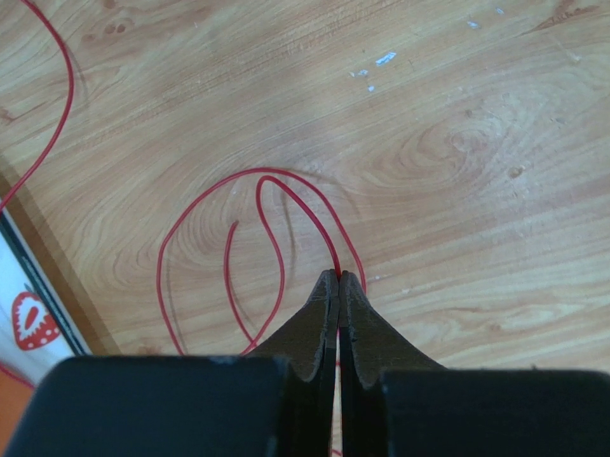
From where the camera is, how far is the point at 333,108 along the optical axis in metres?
0.184

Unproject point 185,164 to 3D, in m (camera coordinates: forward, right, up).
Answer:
(0.204, -0.057, 0.031)

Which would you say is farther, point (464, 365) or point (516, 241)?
point (464, 365)

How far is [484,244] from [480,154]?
0.042 meters

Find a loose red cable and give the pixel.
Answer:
(227,252)

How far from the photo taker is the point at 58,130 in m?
0.195

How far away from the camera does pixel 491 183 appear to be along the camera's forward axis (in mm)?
179

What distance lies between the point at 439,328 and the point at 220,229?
0.120m

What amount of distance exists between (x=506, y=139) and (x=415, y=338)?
10.5 centimetres

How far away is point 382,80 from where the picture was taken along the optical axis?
0.177 meters

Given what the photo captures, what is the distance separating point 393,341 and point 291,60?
0.140 m

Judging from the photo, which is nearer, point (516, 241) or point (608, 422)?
point (608, 422)

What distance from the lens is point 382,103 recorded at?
0.179 metres

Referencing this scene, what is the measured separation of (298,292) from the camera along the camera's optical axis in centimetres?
21.0

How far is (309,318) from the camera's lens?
0.099m

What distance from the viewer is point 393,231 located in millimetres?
193

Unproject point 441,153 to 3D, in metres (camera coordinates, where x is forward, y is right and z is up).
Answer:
(0.180, 0.061, 0.034)

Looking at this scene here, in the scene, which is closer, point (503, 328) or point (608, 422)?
point (608, 422)
